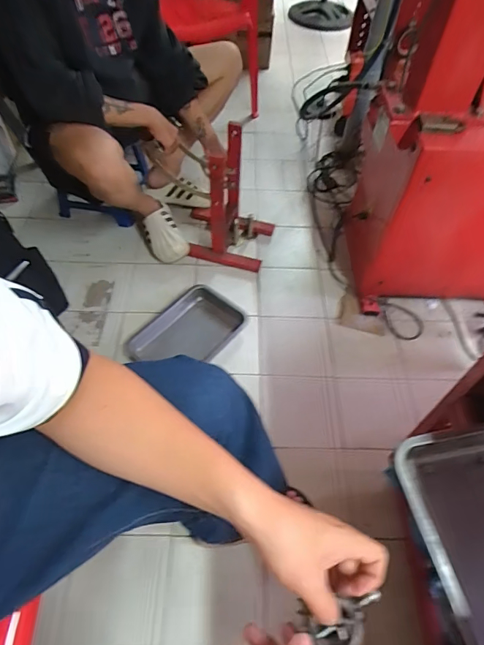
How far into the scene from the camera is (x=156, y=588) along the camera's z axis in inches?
33.65

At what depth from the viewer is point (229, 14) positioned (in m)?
1.35

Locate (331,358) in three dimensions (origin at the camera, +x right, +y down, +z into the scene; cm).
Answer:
(24.8, 10.0, 118.3)

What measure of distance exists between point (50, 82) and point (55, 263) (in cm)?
50.9

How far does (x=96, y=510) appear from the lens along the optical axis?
1.490 feet

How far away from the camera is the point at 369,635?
0.80 m

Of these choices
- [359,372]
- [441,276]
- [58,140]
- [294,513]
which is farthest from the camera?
[441,276]

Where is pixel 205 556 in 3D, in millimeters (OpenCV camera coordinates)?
(-75, 486, 886)

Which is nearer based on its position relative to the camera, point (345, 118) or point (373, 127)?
point (373, 127)

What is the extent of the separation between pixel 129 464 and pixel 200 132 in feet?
3.48

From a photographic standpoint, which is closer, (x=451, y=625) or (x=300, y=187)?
(x=451, y=625)

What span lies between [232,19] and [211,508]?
1.51m

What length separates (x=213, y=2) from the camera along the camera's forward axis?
4.512 ft

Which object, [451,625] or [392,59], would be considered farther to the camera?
[392,59]

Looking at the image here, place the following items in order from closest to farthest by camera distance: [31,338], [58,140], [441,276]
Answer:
[31,338] < [58,140] < [441,276]

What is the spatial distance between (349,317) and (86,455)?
95.7 cm

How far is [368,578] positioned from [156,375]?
30.0 cm

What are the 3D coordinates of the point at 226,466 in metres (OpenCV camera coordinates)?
(-0.015, 0.137, 0.404)

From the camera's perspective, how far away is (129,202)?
1021 millimetres

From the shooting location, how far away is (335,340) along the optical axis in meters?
1.22

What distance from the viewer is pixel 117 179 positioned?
918mm

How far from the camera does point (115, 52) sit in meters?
0.97

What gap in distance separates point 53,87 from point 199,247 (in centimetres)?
57.5
